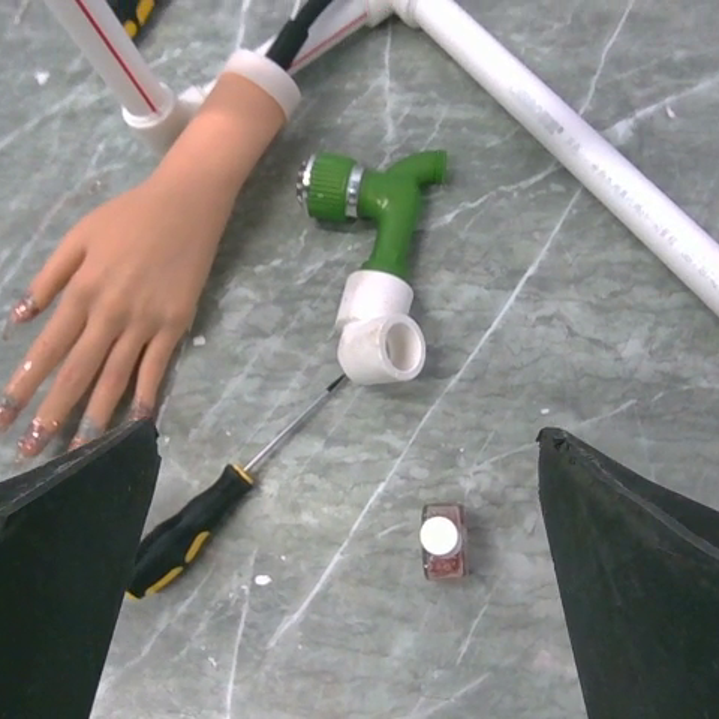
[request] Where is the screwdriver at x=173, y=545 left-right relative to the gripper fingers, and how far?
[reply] 4 inches to the left
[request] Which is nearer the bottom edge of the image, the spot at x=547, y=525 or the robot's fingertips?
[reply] the spot at x=547, y=525
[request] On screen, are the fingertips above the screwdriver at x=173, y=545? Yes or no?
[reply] yes
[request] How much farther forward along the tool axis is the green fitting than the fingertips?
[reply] about 9 inches
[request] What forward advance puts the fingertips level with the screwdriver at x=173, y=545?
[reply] about 2 inches
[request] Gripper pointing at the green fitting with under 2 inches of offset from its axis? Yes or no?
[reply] no
